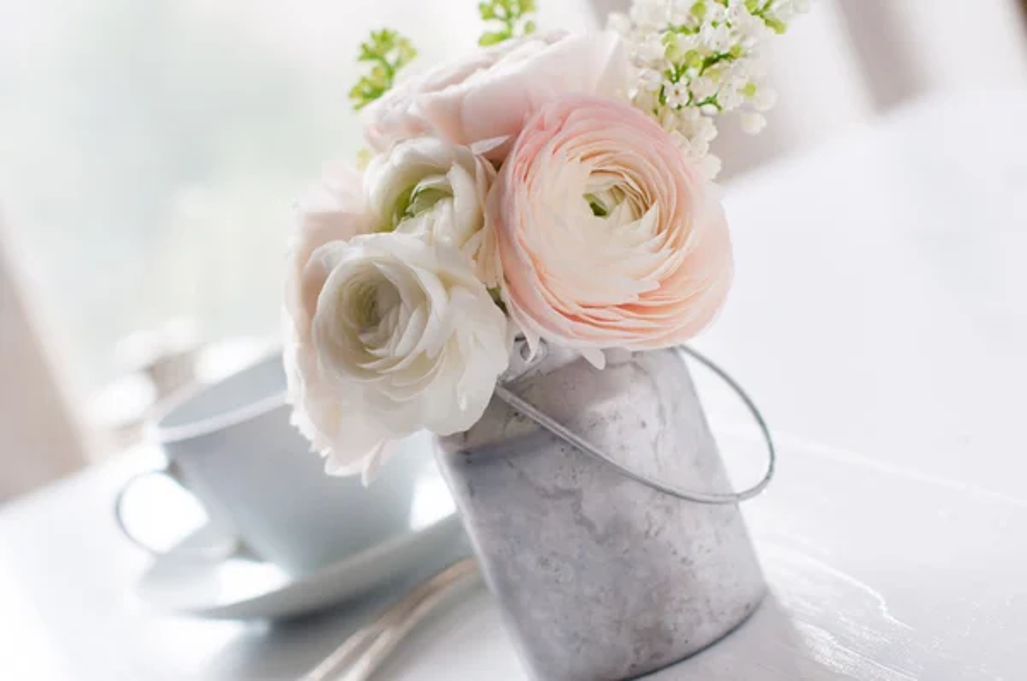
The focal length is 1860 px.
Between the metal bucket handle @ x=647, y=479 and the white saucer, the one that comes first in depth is the metal bucket handle.
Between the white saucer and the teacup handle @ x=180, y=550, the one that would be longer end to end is the white saucer.
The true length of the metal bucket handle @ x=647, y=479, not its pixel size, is 8.6 cm.
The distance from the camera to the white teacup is 70.2 cm.
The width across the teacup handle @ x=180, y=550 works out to 3.2 cm.
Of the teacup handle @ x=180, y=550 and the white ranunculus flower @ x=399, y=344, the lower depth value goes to the white ranunculus flower.
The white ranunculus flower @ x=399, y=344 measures 7.0 cm across.
